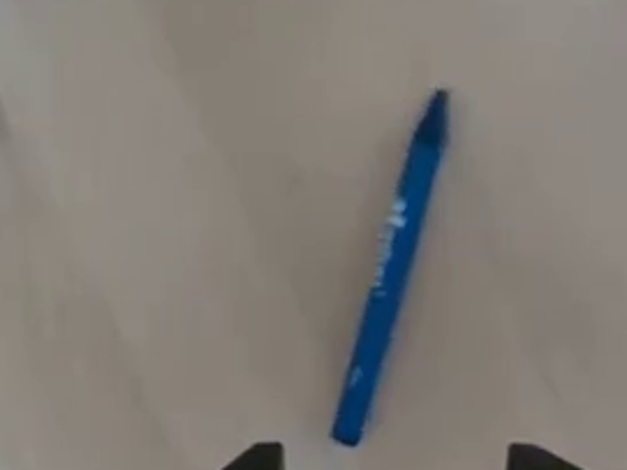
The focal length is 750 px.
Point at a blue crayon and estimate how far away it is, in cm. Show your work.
Pixel: (392, 272)
Opposite edges: (345, 445), (442, 90)
Span in the image = sqrt((442 - 345)^2 + (445 - 90)^2) = 368 px
Actual span: about 9.0 cm
Depth = focal length * actual span / span in the image = 750 * 9.0 / 368 = 18.3 cm
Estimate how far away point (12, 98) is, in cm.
19.2
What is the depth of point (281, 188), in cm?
18.6
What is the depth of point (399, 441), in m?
0.194
